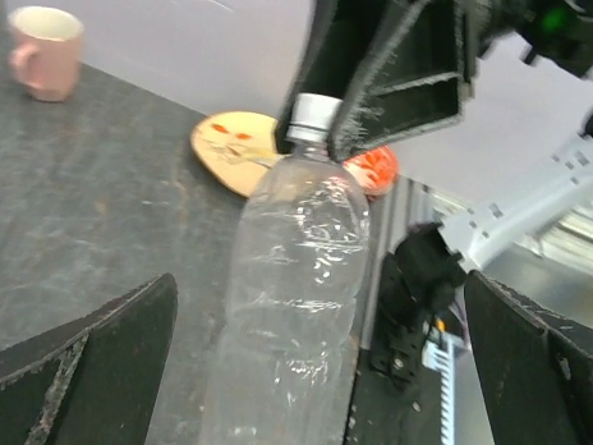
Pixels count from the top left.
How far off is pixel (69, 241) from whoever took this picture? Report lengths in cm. 60 cm
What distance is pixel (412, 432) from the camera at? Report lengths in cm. 57 cm
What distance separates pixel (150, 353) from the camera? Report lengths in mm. 130 mm
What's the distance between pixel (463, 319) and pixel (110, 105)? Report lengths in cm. 62 cm
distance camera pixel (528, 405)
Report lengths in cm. 10 cm
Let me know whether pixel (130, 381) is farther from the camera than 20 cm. no
